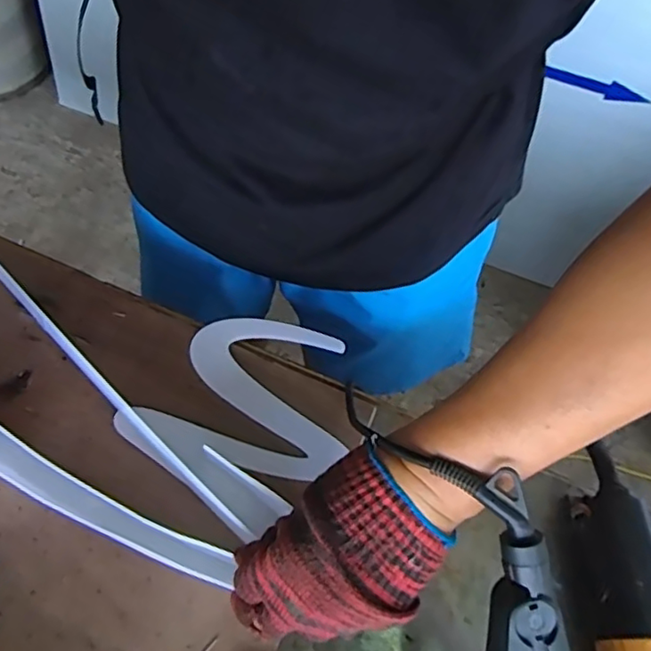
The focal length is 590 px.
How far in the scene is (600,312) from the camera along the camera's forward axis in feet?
0.939

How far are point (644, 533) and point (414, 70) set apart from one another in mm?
347

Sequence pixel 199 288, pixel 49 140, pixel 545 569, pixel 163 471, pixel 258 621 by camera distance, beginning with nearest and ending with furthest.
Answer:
pixel 545 569 < pixel 258 621 < pixel 163 471 < pixel 199 288 < pixel 49 140

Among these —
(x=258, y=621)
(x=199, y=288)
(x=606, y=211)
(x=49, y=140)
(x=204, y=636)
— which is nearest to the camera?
(x=258, y=621)

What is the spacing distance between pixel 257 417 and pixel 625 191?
2.994 ft

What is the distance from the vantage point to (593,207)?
3.688 ft

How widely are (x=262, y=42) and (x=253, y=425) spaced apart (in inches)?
11.59

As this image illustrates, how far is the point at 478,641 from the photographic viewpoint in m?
0.436

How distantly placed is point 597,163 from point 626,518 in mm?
857

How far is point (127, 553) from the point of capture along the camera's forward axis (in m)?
0.426

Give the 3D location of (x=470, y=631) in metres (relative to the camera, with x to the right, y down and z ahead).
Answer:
(0.102, 0.218, 0.438)

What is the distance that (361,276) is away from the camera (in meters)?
0.534

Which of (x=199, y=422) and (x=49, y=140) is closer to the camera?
(x=199, y=422)

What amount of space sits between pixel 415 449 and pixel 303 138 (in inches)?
7.56

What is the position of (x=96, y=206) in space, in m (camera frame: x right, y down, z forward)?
(-0.588, -0.306, 1.470)

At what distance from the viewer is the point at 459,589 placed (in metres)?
0.450

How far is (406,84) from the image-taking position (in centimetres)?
28.9

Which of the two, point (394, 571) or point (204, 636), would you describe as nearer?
point (394, 571)

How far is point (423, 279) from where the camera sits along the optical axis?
1.793 ft

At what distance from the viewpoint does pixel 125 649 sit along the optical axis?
39.8 centimetres

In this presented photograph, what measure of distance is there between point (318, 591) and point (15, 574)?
0.237 m

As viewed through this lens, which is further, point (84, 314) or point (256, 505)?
point (84, 314)

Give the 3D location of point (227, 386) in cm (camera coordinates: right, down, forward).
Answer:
(-8.1, 5.0, 48.4)
